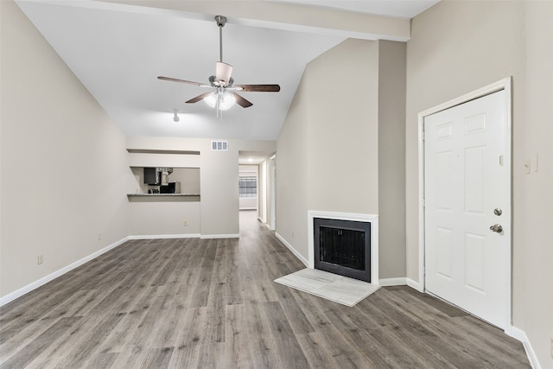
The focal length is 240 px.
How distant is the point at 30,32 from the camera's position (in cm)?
290

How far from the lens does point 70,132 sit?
3.65 metres

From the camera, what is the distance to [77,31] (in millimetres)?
3062

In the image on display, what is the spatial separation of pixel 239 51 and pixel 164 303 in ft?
10.8

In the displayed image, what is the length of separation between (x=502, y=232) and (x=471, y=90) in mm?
1283

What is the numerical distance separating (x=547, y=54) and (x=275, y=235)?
5454 mm

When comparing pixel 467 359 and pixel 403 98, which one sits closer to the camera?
pixel 467 359

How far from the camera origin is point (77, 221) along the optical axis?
3.81 meters

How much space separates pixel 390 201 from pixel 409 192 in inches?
10.1

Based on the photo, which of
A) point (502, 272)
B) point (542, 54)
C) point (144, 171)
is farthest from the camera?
point (144, 171)

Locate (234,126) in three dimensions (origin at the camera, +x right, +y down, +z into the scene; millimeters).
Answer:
(-941, -1300, 5488)

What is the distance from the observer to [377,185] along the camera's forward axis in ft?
9.82

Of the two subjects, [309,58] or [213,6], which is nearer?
[213,6]

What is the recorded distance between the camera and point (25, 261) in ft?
9.25

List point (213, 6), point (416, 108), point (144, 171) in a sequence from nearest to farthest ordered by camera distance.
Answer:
point (213, 6)
point (416, 108)
point (144, 171)

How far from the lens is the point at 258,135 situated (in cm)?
589

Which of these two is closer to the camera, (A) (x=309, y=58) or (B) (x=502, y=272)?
(B) (x=502, y=272)

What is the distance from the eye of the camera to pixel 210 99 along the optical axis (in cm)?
283

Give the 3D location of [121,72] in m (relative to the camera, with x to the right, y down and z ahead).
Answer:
(-2.41, -1.75, 3.80)

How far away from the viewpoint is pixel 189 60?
3533mm

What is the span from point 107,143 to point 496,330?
618cm

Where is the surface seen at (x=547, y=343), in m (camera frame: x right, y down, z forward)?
(1.62, 0.95, 1.46)

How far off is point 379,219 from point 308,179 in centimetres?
121
